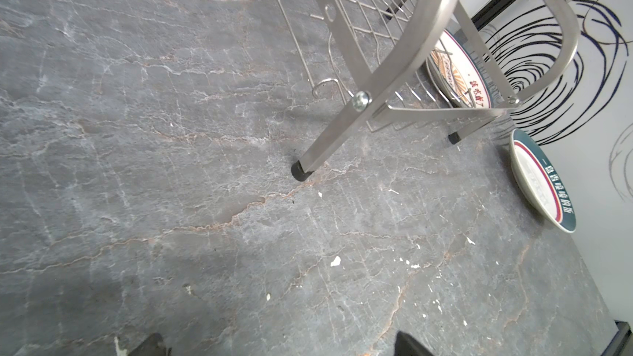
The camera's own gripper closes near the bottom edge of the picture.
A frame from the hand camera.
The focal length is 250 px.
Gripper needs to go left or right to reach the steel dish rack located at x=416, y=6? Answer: right
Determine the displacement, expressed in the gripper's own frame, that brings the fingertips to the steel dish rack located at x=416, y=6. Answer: 0.058 m to the right; 0.110 m up; 0.065 m forward
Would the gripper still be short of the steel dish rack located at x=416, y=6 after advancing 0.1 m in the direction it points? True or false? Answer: false
